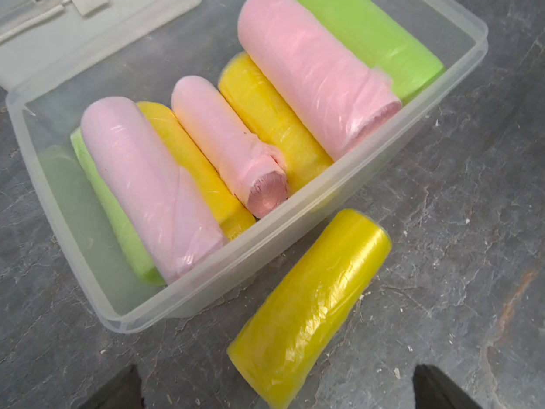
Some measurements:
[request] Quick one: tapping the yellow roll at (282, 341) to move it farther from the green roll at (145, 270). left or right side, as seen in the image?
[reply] Left
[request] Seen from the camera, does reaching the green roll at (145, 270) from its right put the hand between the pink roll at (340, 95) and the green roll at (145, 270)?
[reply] Yes
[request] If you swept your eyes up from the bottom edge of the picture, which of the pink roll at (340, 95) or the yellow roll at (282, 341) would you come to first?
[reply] The yellow roll
